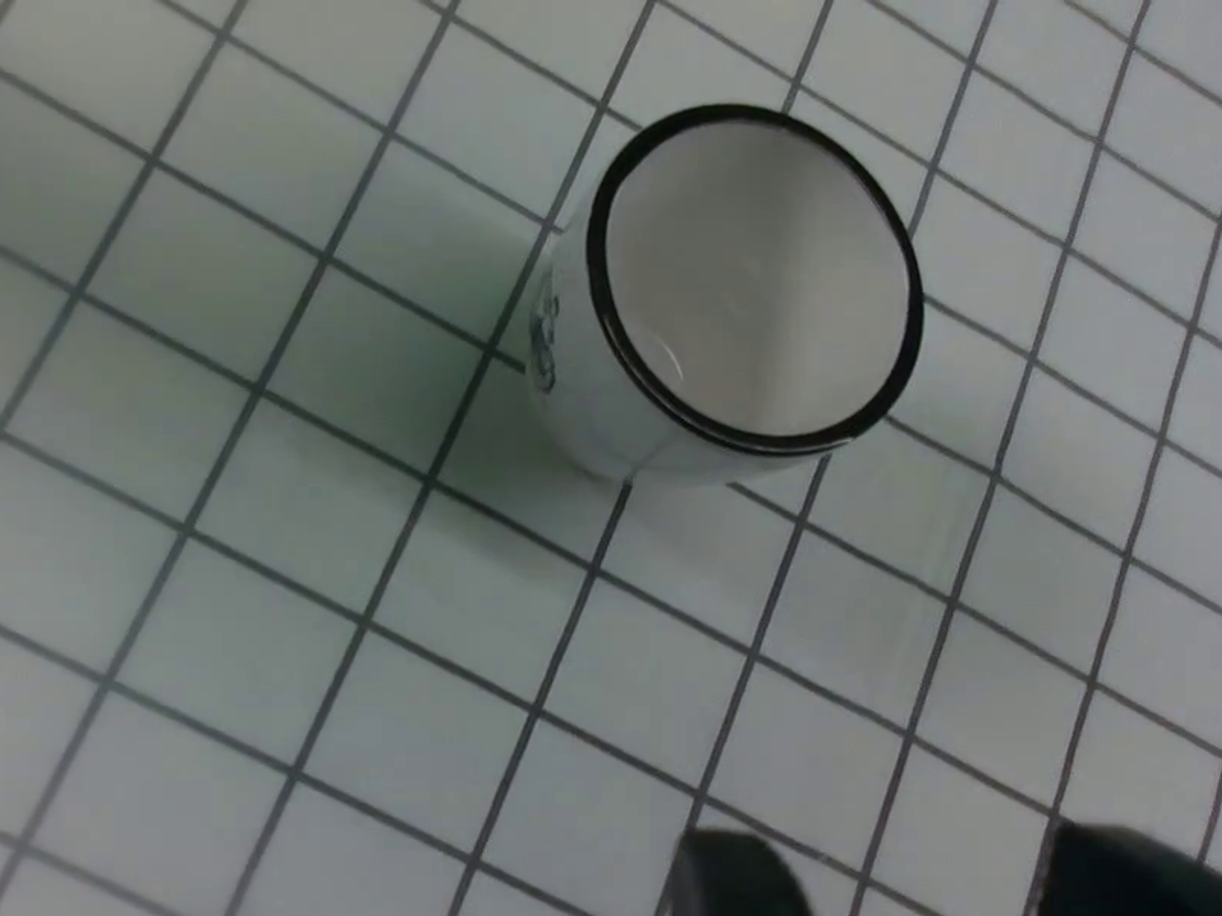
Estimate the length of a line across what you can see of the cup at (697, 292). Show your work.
Real size ≈ 8.2 cm
Endpoints: (539, 290), (922, 295)
Apparent size = √((922 - 539)² + (295 - 290)²) = 383 px
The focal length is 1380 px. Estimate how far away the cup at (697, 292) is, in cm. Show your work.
Depth = focal length · real size / apparent size = 1380 · 8.2 / 383 = 29.5 cm
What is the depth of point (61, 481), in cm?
31.6
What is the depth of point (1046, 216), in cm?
41.6
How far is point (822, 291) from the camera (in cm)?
31.3
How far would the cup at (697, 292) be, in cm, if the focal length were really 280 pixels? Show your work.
Depth = focal length · real size / apparent size = 280 · 8.2 / 383 = 6.0 cm
